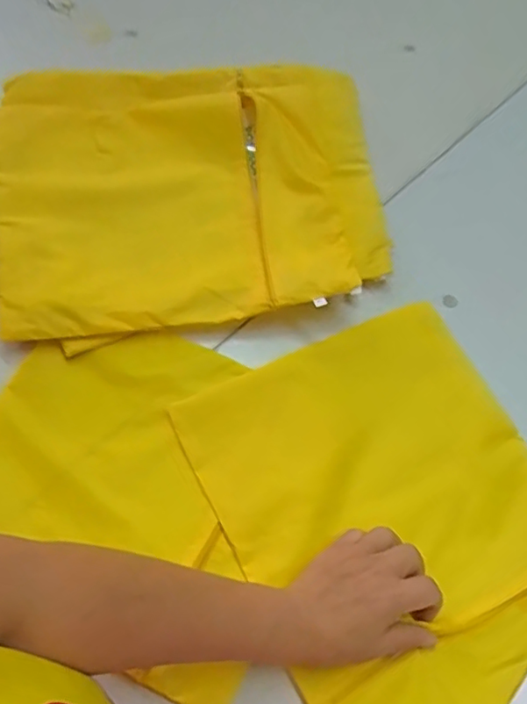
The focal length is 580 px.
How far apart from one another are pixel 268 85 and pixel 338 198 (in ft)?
0.495

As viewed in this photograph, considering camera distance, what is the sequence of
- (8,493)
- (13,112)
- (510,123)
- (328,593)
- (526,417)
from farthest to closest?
(510,123) > (13,112) > (526,417) > (8,493) > (328,593)

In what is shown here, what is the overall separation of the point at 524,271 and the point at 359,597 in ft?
1.222

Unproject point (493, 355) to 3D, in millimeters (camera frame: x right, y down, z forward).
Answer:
(213, 5, 558)

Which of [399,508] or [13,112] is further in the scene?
[13,112]

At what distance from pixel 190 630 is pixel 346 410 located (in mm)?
248

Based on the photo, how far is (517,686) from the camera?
41.6cm

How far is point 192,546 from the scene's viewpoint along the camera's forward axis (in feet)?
1.482

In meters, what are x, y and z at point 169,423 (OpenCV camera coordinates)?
(-0.082, 0.062, 0.497)

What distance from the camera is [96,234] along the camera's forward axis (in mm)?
563

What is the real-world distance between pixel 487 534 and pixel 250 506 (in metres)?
0.196

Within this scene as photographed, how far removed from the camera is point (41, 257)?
532mm

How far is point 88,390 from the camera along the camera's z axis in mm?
508

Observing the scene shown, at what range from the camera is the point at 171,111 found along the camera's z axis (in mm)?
631

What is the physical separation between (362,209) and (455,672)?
420 millimetres

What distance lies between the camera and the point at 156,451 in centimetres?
48.6

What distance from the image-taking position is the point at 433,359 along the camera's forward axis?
0.538m

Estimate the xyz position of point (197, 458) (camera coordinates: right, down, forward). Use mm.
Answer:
(-56, 91, 486)

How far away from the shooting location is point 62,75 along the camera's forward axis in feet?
2.055

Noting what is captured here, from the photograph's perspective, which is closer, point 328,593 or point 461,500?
point 328,593

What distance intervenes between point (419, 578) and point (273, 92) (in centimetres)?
49.9

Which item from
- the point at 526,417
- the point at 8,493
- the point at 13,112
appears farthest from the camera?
the point at 13,112

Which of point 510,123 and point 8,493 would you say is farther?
point 510,123
